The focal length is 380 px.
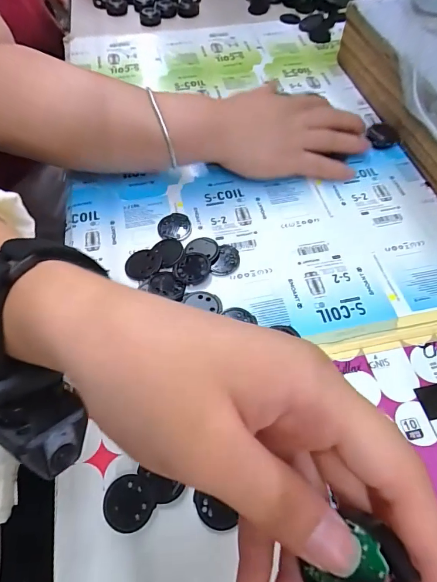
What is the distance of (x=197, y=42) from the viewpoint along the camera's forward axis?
0.524 metres

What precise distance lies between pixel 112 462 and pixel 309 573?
159 millimetres

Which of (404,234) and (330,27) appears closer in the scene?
(404,234)

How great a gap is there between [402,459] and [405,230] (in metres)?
0.277

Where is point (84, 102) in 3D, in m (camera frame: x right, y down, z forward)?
(-0.110, -0.154, 0.308)

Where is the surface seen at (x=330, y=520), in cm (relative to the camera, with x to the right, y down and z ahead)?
(3.0, 6.2, 10.2)

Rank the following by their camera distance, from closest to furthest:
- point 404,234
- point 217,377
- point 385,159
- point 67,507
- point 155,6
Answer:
point 217,377
point 67,507
point 404,234
point 385,159
point 155,6

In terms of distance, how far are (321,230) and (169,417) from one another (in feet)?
0.903

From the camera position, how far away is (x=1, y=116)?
0.316 metres

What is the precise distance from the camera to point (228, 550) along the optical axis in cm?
21.0

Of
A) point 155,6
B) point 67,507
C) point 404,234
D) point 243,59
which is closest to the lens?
point 67,507

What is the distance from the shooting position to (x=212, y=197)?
1.176 ft

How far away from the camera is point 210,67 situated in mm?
474

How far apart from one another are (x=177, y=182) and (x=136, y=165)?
4.1cm

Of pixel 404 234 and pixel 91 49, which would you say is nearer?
pixel 404 234

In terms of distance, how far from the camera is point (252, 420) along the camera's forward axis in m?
0.099

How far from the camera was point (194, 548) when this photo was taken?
0.211 m

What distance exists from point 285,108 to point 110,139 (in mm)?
164

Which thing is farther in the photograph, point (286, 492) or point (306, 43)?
point (306, 43)

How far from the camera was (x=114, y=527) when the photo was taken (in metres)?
0.215

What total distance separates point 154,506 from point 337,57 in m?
0.525

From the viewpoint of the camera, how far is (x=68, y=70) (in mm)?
311

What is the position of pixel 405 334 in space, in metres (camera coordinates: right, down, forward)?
(0.138, 0.032, 0.279)
